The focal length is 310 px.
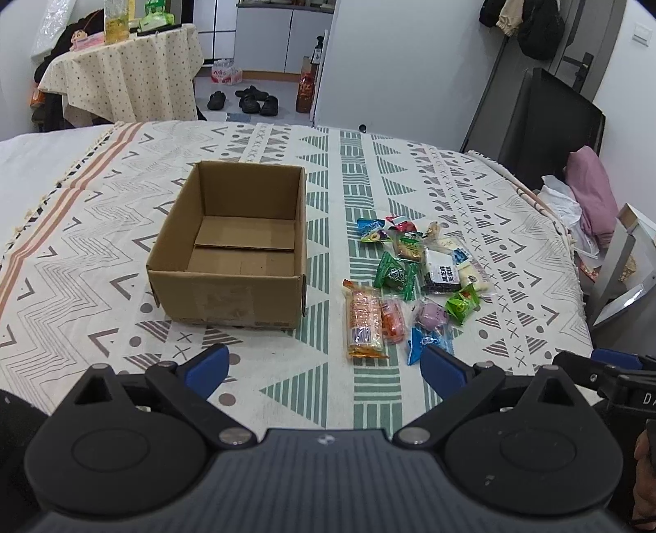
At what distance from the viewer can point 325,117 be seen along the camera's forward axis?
158.7 cm

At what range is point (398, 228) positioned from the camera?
448 mm

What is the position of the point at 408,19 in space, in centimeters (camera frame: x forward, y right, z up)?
(108.4, 42.0, 126.7)

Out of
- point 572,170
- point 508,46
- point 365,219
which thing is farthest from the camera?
point 508,46

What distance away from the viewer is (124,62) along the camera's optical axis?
22.66 inches

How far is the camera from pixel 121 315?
0.311 meters

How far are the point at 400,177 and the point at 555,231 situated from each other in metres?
0.371

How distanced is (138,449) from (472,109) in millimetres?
1949

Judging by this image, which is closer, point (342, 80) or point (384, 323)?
point (384, 323)

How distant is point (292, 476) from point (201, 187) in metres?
0.414

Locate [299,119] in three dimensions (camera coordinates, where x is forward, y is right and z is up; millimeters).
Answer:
(1775, -164, 984)

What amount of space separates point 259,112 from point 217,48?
1579 mm

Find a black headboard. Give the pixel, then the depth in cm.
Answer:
[545, 122], 62.5 cm

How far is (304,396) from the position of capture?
0.969 feet

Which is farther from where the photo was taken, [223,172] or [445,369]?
[223,172]

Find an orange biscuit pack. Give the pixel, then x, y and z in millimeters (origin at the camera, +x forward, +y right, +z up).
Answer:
[363,322], at (335, 42, -55)

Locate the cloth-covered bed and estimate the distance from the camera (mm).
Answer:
[102, 229], 392 mm

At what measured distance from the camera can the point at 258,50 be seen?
2104 mm

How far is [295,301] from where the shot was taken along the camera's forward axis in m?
0.285

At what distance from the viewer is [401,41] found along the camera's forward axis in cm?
118.8
